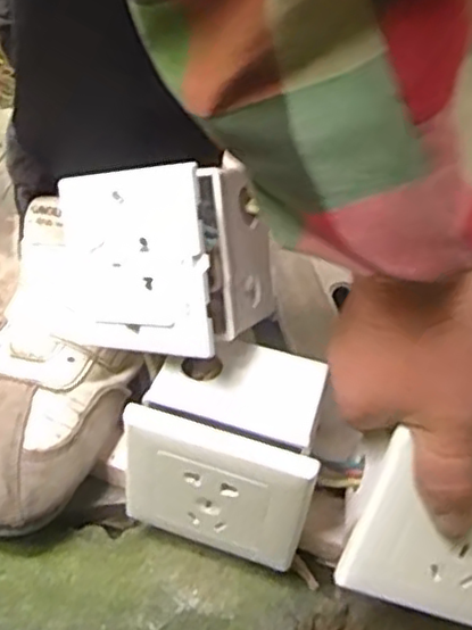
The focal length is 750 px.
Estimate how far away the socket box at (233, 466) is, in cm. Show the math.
Edge pixels: (238, 341), (240, 557)
Actual size ≈ 10.6 cm
Size in the image = √((240 - 238)² + (557 - 341)²) = 216 px
Depth = focal length · actual size / size in the image = 750 · 10.6 / 216 = 36.8 cm
